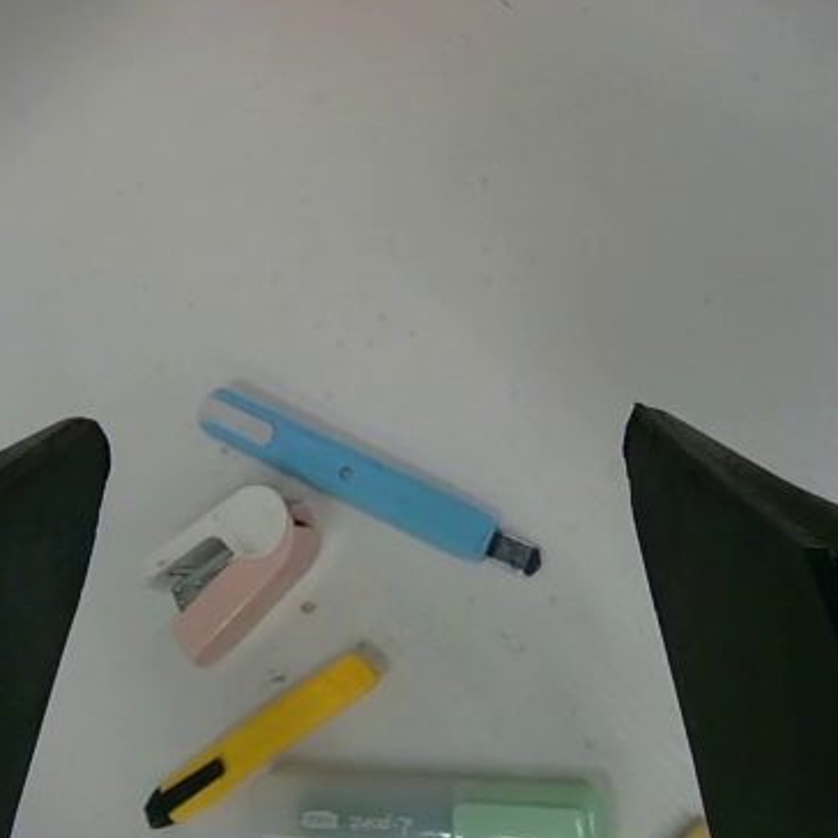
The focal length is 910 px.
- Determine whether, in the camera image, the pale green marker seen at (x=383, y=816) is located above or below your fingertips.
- below
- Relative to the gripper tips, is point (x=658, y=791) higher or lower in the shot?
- lower
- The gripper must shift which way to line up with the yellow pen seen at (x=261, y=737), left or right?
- left
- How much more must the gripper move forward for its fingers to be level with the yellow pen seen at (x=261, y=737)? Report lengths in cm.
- 0.9 centimeters
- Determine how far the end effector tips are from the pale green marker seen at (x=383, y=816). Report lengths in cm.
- 20.1 centimeters
